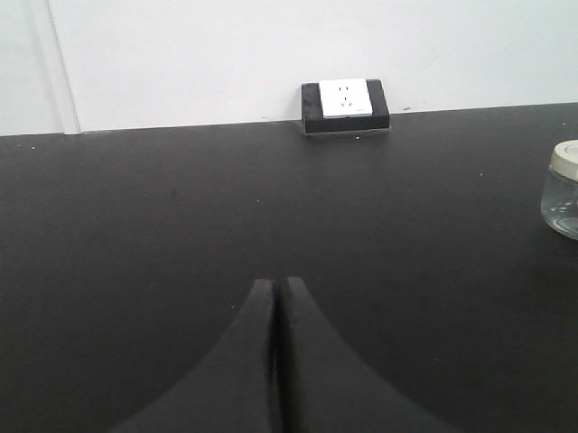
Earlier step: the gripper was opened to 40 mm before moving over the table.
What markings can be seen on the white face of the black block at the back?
A few small dark marks
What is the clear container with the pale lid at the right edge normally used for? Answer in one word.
Storage
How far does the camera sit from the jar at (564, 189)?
Depth: 41.9cm.
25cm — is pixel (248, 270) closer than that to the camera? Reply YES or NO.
NO
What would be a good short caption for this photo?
A mostly empty dark tabletop by a white wall
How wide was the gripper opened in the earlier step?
40 mm
